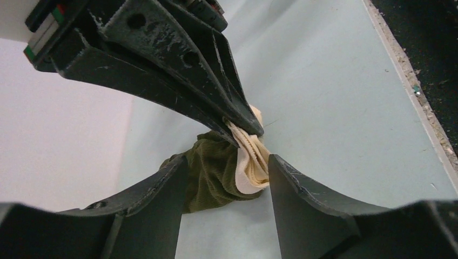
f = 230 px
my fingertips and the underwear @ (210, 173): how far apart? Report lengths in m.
0.070 metres
